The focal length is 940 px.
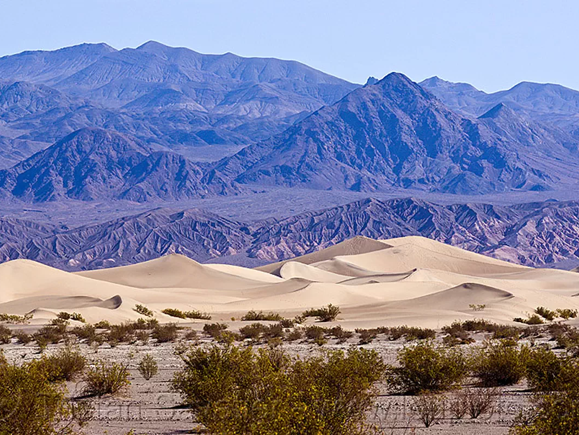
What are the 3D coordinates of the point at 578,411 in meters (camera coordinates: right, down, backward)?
(3.49, 2.33, -11.35)

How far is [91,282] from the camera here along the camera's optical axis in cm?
7116

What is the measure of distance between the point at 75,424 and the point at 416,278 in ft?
214

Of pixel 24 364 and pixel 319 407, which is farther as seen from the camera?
pixel 24 364

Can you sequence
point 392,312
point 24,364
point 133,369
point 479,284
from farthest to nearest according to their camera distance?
point 479,284 → point 392,312 → point 133,369 → point 24,364

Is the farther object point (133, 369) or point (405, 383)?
point (133, 369)

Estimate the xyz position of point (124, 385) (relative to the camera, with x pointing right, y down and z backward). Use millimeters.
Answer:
(-3357, 3401, -19028)

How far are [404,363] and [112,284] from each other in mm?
56610

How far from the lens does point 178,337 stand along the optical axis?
3145 centimetres

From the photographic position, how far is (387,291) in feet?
219

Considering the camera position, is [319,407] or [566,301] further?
[566,301]

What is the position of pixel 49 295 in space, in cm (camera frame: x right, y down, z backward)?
(-1561, 505, -6093)

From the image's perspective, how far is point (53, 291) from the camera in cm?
6689

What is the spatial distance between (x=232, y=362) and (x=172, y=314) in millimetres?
32170

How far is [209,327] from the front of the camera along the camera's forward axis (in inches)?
1304

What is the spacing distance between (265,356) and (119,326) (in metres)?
21.9

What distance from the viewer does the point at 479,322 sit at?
35640 millimetres

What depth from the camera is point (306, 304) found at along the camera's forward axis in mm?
58202

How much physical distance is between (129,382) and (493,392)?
712cm

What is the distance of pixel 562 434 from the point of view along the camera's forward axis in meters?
10.9

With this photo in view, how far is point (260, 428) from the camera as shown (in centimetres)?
1054

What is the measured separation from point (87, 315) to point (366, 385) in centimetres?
3003

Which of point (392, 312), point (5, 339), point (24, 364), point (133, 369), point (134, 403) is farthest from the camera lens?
point (392, 312)
